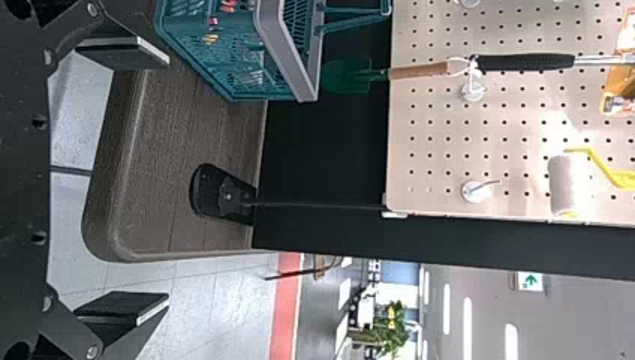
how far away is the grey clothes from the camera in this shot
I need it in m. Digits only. Not found.
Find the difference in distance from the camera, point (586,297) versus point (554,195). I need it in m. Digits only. 2.949
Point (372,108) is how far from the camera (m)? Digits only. 0.633
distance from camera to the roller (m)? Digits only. 0.405
